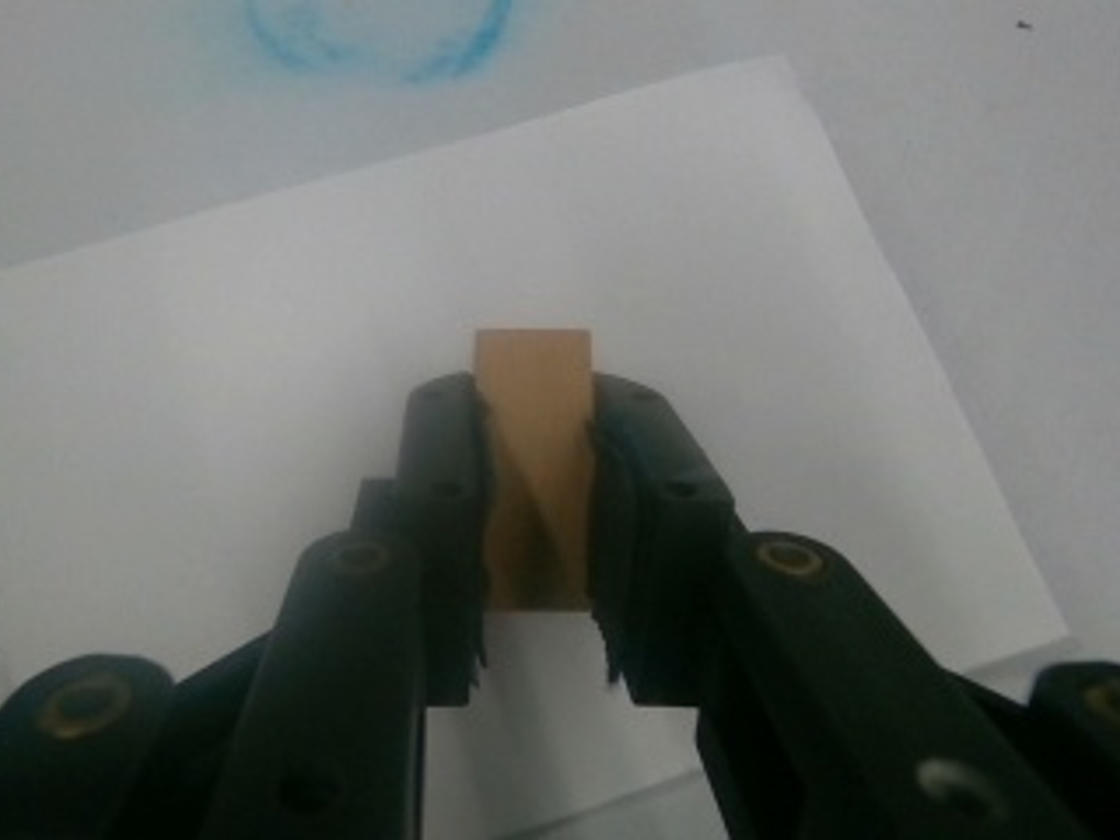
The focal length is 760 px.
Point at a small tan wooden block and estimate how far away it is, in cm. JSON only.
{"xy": [533, 362], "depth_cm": 9.8}
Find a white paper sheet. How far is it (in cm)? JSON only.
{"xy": [194, 358], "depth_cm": 11.9}
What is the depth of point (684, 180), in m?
0.127
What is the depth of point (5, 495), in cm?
11.4
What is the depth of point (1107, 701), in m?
0.060
